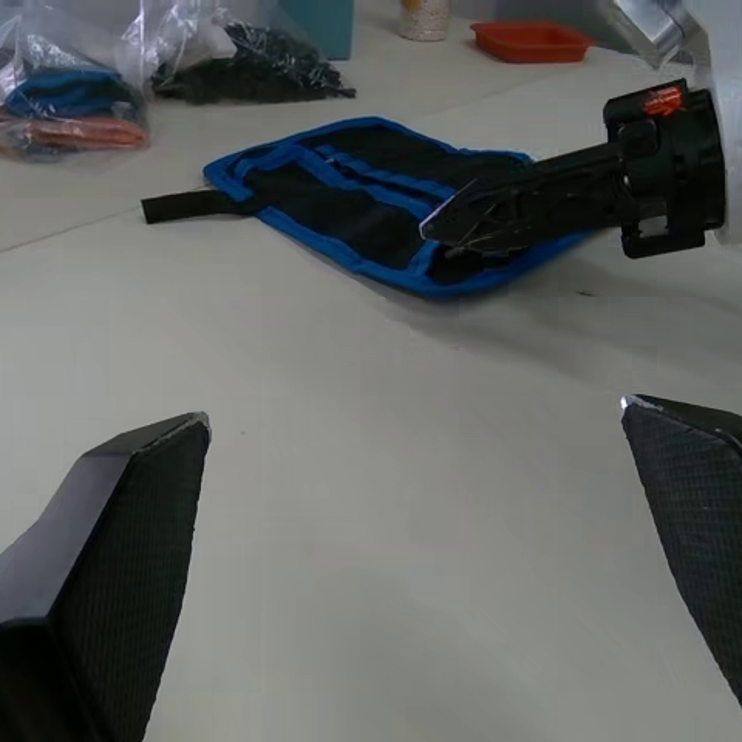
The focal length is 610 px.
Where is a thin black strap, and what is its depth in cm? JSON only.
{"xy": [190, 204], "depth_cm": 32.1}
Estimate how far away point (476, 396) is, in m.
0.224
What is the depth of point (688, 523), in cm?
8.1
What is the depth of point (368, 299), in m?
0.269
